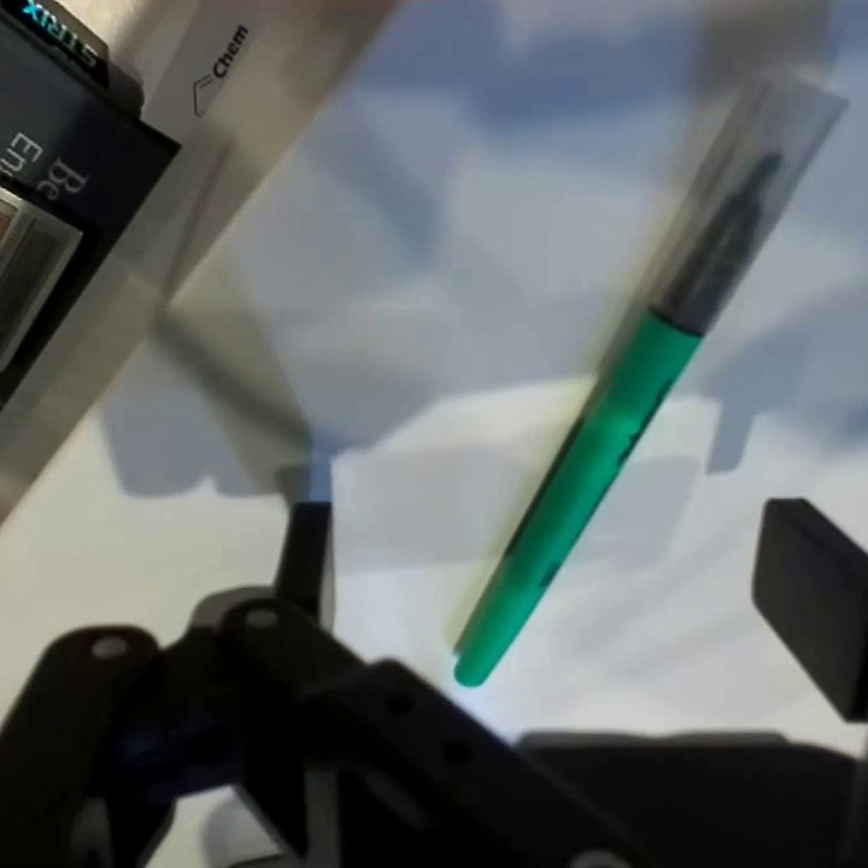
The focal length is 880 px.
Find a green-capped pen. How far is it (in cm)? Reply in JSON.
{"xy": [684, 311], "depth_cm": 15.1}
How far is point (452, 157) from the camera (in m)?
0.135
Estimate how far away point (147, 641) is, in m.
0.113
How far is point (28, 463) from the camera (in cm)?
16.5
